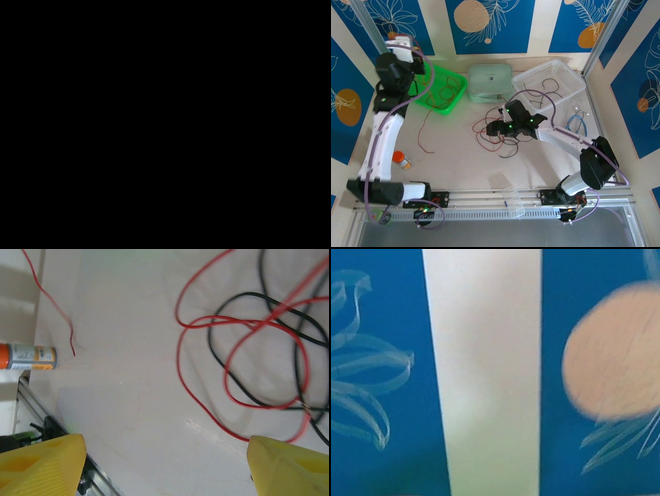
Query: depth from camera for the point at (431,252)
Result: ~41.8 cm
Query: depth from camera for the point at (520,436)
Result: ~51.9 cm
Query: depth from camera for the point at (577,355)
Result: ~47.4 cm
